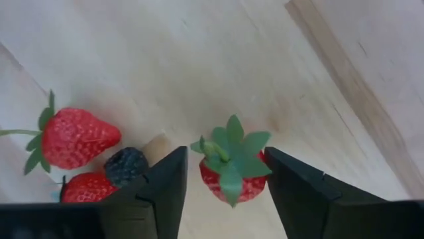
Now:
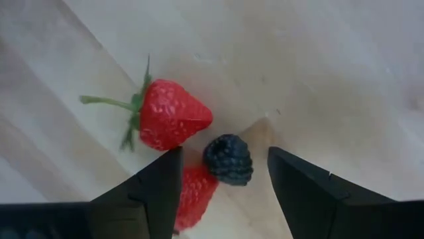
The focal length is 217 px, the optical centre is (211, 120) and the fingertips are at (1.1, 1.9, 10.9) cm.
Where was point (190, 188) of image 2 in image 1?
[95, 193]
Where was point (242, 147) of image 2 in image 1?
[135, 159]
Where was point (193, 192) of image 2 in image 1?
[98, 197]
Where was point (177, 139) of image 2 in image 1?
[79, 160]
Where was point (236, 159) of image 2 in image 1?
[127, 169]
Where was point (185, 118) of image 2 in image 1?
[88, 140]
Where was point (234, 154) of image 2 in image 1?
[126, 165]
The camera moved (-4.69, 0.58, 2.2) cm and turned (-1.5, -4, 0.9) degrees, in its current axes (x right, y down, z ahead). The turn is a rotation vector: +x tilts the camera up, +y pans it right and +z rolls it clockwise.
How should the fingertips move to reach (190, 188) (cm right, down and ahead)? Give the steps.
Same point in image 1: (95, 193)
Lens distortion: small
Corrected for the turn = (95, 193) rotated by (1.5, 4, -0.9) degrees = (116, 186)
Parallax in x = 116 − 190 = -74 px
Pixels from centre = 116 − 211 = -95 px
Depth = (focal length × move right − pixels from centre × move ahead) ÷ parallax = (217 × (-4.69) − (-95) × 2.2) ÷ (-74) = (-1017.73 − (-209)) ÷ (-74) = -808.73 ÷ (-74) = 10.9 cm
Right of the camera = (x − centre x) × depth ÷ focal length = (190 − 211) × 10.9 ÷ 217 = -1.1 cm
Down from the camera = (y − centre y) × depth ÷ focal length = (188 − 120) × 10.9 ÷ 217 = 3.4 cm
Offset = (right, down, depth) − fingertips = (-1.1, 3.4, 10.9) − (1.1, 1.9, 10.9) = (-2.2, 1.5, 0.0) cm
Is that point where the fingertips would close? maybe
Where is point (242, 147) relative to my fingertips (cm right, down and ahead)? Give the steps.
Same point in image 1: (135, 159)
Lens distortion: small
Corrected for the turn = (135, 159) rotated by (1.5, 4, -0.9) degrees = (152, 153)
Parallax in x = 152 − 242 = -90 px
Pixels from centre = 152 − 211 = -59 px
Depth = (focal length × move right − pixels from centre × move ahead) ÷ parallax = (217 × (-4.69) − (-59) × 2.2) ÷ (-90) = (-1017.73 − (-129.8)) ÷ (-90) = -887.93 ÷ (-90) = 9.9 cm
Right of the camera = (x − centre x) × depth ÷ focal length = (242 − 211) × 9.9 ÷ 217 = 1.4 cm
Down from the camera = (y − centre y) × depth ÷ focal length = (147 − 120) × 9.9 ÷ 217 = 1.2 cm
Offset = (right, down, depth) − fingertips = (1.4, 1.2, 9.9) − (1.1, 1.9, 10.9) = (0.3, -0.7, -1.0) cm
Is that point where the fingertips would close? yes
